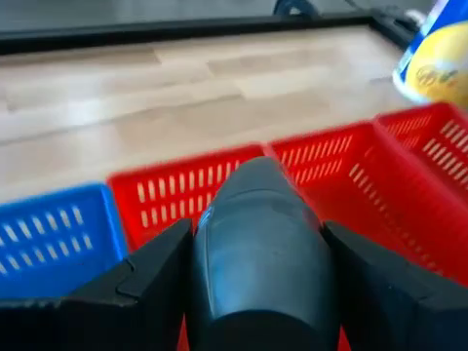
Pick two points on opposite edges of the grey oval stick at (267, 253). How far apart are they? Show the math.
Actual size ≈ 3.8 cm
Opposite edges: (193, 253), (331, 253)
Size in the image = 331 - 193 = 138 px
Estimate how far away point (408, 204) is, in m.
0.261
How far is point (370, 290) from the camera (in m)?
0.073
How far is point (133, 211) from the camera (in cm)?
20.8
